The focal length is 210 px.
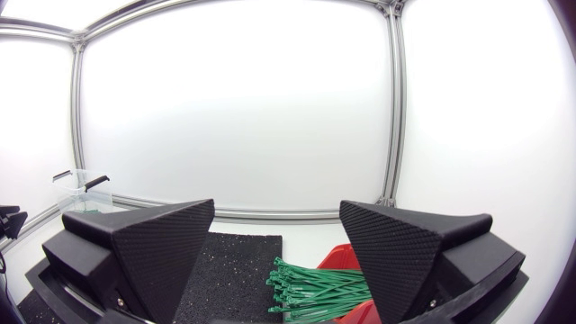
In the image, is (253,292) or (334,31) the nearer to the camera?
(253,292)

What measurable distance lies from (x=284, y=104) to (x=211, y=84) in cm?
24.1

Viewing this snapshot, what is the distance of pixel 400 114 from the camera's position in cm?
56.5

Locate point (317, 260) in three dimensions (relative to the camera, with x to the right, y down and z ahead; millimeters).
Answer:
(95, 274, 460)

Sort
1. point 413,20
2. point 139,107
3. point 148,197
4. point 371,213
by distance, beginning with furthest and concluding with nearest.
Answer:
point 148,197
point 139,107
point 413,20
point 371,213

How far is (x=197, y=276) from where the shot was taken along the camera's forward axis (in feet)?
1.210

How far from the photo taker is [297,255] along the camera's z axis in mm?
485

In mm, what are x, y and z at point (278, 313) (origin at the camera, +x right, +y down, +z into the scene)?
(-2, 297, 290)

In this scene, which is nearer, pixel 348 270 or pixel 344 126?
pixel 348 270

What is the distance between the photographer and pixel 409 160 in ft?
1.793

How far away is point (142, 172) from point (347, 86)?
80.0 centimetres

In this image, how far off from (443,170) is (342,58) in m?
0.441

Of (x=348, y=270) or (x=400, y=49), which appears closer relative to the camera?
(x=348, y=270)

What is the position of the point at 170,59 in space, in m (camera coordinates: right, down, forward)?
(-0.372, -0.315, 0.578)

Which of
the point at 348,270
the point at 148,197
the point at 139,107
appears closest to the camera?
the point at 348,270

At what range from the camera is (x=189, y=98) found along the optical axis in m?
0.608

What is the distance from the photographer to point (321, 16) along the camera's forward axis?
546mm

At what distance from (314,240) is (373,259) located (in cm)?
52.8

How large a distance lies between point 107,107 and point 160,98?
30.1cm

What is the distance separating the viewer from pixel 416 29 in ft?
1.378

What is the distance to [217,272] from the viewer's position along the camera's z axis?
15.51 inches

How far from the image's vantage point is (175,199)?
2.238ft

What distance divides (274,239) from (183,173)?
388mm
